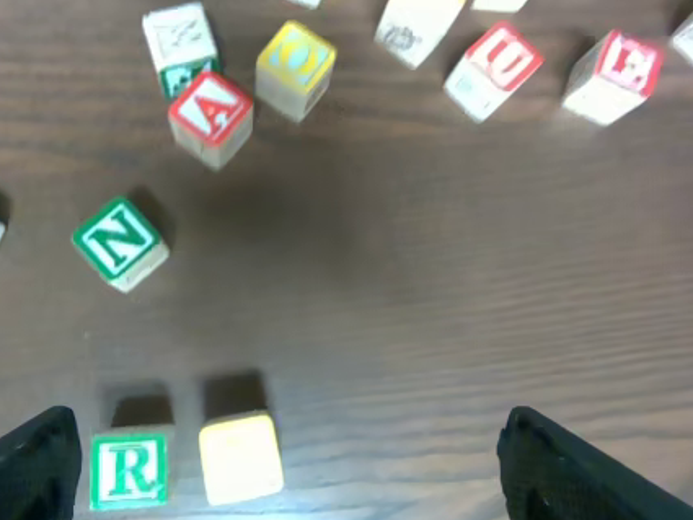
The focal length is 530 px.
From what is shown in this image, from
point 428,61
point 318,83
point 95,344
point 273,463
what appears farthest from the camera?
point 428,61

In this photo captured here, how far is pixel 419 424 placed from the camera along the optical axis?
25.9 centimetres

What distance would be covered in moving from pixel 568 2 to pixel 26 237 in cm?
32.9

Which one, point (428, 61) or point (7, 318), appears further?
point (428, 61)

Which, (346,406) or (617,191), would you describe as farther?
(617,191)

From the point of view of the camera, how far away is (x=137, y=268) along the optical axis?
225 millimetres

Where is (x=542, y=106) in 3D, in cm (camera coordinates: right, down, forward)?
(10.8, -8.6, 30.7)

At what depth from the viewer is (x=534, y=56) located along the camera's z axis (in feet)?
0.902

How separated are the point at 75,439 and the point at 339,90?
0.770 feet

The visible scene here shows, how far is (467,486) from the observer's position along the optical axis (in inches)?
10.14

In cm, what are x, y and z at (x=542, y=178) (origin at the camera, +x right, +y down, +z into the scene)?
(10.4, -4.4, 29.8)

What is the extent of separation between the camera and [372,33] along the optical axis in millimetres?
297

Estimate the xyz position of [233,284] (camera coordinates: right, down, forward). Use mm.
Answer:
(-55, 12, 255)

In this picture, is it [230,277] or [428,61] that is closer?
[230,277]

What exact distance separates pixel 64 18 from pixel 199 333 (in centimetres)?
18.4

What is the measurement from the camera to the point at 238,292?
254 mm

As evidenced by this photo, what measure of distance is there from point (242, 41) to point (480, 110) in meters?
0.133

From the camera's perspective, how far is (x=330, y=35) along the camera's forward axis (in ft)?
0.958

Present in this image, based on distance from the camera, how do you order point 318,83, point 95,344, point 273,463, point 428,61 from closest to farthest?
point 273,463
point 95,344
point 318,83
point 428,61

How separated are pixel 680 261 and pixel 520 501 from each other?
263 millimetres

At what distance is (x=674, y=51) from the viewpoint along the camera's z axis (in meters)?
0.331

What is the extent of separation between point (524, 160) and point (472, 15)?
0.091 metres

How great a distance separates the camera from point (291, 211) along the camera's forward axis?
267mm
